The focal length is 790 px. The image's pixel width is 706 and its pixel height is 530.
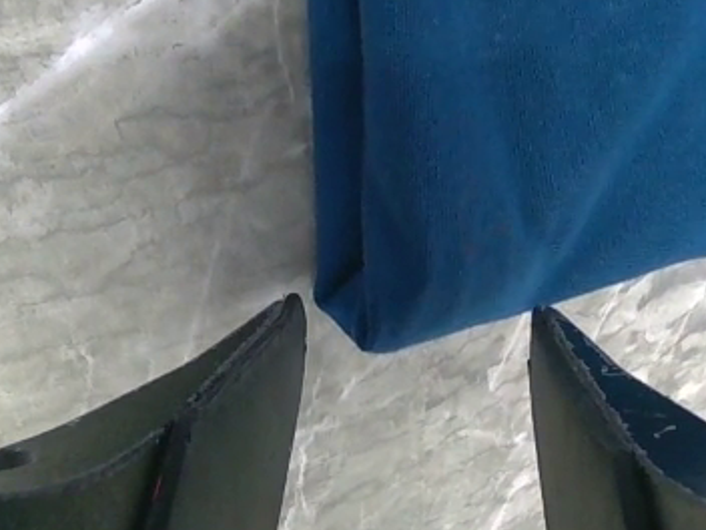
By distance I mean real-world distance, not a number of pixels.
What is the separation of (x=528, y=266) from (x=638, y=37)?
5.7 centimetres

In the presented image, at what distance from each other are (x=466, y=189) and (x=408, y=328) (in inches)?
1.35

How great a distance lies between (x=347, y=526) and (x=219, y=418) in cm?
13.4

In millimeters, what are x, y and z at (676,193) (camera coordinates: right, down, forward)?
(82, -18, 191)

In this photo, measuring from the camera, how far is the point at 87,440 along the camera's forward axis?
87mm

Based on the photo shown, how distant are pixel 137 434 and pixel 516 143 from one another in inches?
4.26

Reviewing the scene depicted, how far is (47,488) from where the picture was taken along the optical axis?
0.065 m

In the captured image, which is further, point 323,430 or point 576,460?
point 323,430

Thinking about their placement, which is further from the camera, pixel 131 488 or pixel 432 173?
pixel 432 173

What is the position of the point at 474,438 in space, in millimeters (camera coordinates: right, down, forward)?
(35, 50, 225)

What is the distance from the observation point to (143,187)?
15.7 cm

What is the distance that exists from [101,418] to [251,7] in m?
0.086

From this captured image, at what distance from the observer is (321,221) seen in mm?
173

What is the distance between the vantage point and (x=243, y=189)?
165 mm

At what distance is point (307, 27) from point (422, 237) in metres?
0.049

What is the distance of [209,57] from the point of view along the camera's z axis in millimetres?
150

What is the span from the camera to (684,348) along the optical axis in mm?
244

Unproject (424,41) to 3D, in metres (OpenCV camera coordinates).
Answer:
(0.014, -0.044, 0.152)

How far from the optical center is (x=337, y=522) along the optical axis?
220 mm

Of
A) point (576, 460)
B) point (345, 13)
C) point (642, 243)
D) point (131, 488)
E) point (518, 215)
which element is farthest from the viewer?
point (642, 243)

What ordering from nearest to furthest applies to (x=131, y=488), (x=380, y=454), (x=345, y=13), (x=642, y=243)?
1. (x=131, y=488)
2. (x=345, y=13)
3. (x=642, y=243)
4. (x=380, y=454)

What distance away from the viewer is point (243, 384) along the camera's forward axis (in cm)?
10.9

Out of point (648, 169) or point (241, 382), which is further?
point (648, 169)
